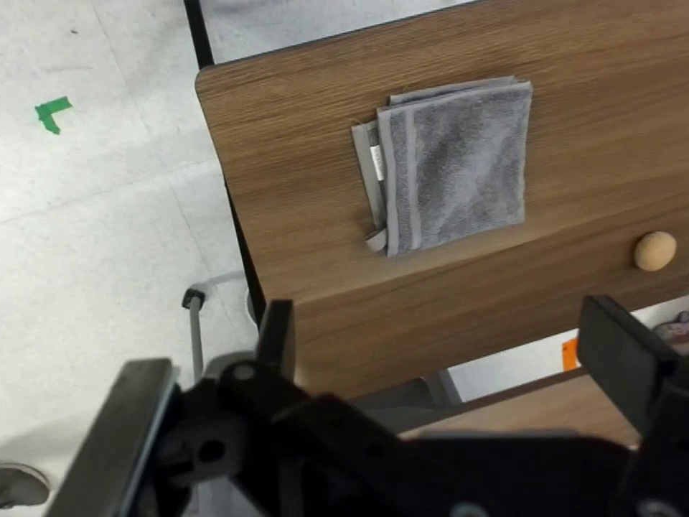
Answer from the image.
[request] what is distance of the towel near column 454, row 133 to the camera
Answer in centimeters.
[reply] 56.6 centimetres
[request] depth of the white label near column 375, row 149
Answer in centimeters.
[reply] 56.9 centimetres
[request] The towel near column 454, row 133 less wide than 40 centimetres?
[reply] yes
